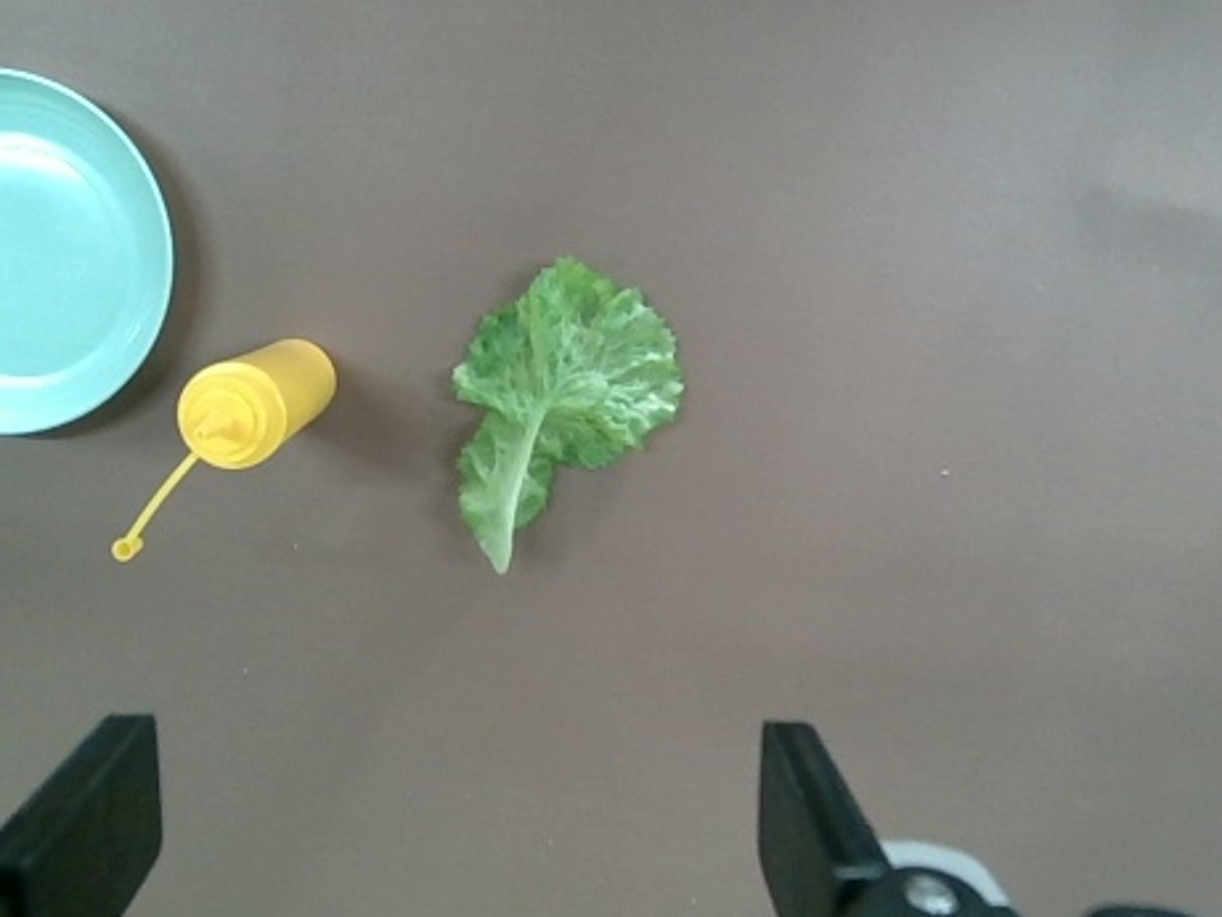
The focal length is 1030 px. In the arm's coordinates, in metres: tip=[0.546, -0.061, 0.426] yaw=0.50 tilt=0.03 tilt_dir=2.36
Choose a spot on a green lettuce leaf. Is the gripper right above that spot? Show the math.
Green lettuce leaf: at (573, 375)
Going straight down, the gripper lands at: (516, 414)
Error right in the picture ≈ 0.032 m
Error up in the picture ≈ 0.021 m
Picture right, in the arm's axes = (cos(yaw), sin(yaw)) = (cos(0.50), sin(0.50)) = (0.878, 0.479)
Picture up, in the arm's axes = (-sin(yaw), cos(yaw)) = (-0.479, 0.878)
Move = error right * picture right + error up * picture up = 0.032 * (0.878, 0.479) + 0.021 * (-0.479, 0.878) = (0.018, 0.034) m
Target = tip + move = (0.546, -0.061) + (0.018, 0.034) = (0.564, -0.027) m
Length of the move = sqrt(0.018^2 + 0.034^2) = 0.038 m
Lined up (within 0.02 m)? 0.038 >= 0.02, so no
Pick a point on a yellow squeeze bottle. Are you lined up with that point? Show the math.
Yellow squeeze bottle: at (250, 401)
Going straight down, the gripper lands at: (516, 414)
Error right in the picture ≈ -0.111 m
Error up in the picture ≈ 0.023 m
Picture right, in the arm's axes = (cos(yaw), sin(yaw)) = (cos(0.50), sin(0.50)) = (0.878, 0.479)
Picture up, in the arm's axes = (-sin(yaw), cos(yaw)) = (-0.479, 0.878)
Move = error right * picture right + error up * picture up = -0.111 * (0.878, 0.479) + 0.023 * (-0.479, 0.878) = (-0.108, -0.033) m
Target = tip + move = (0.546, -0.061) + (-0.108, -0.033) = (0.438, -0.094) m
Length of the move = sqrt((-0.108)^2 + (-0.033)^2) = 0.113 m
Lined up (within 0.02 m)? 0.113 >= 0.02, so no
